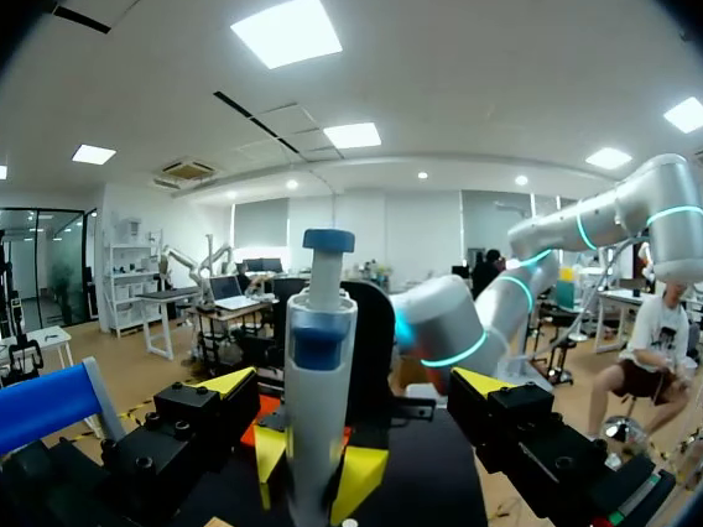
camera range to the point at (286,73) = 5.4 feet
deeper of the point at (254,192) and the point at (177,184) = The point at (254,192)
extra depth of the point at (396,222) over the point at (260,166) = 4.2 feet
